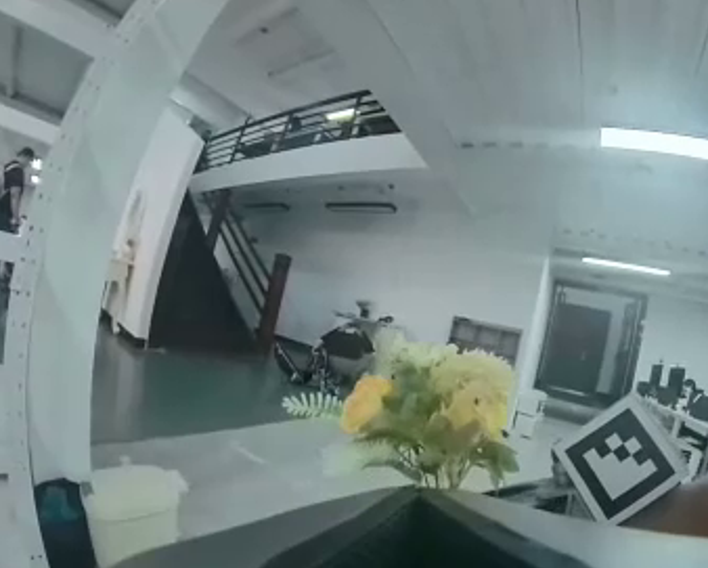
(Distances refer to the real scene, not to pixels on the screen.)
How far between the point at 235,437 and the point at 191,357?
66.09 inches

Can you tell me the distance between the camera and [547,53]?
153.9 cm

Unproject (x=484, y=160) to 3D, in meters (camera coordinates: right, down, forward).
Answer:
(1.305, -1.321, 3.010)

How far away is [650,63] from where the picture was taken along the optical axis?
1.18m

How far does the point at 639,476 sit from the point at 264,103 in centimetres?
868.6

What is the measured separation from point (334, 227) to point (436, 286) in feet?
6.87

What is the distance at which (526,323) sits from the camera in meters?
3.33

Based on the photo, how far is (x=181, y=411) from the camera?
1731mm

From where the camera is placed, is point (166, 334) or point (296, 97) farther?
point (296, 97)

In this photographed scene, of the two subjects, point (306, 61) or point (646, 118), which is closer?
point (646, 118)

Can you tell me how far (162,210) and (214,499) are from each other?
272.6cm

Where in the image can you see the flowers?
(430,407)

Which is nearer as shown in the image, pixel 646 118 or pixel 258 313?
pixel 646 118

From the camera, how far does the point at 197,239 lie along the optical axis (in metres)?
5.06

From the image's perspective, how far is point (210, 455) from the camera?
4.796ft

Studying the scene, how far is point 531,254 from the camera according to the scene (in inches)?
137.71

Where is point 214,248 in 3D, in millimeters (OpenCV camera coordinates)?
(-2346, -617, 5310)

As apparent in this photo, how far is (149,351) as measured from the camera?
2885 millimetres
